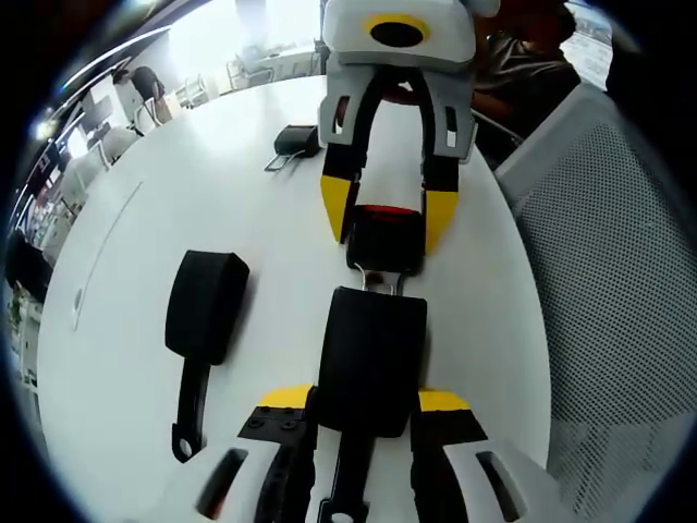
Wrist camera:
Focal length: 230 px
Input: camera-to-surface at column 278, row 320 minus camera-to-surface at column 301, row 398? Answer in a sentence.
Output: Behind the surface at column 301, row 398, at a greater camera distance, sits the surface at column 278, row 320, by 5.2cm.
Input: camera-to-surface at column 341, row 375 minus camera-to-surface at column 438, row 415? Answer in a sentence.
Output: Behind the surface at column 438, row 415, at a greater camera distance, sits the surface at column 341, row 375, by 2.6cm.
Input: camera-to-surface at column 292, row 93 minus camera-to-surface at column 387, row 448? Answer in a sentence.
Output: Behind the surface at column 387, row 448, at a greater camera distance, sits the surface at column 292, row 93, by 24.8cm.
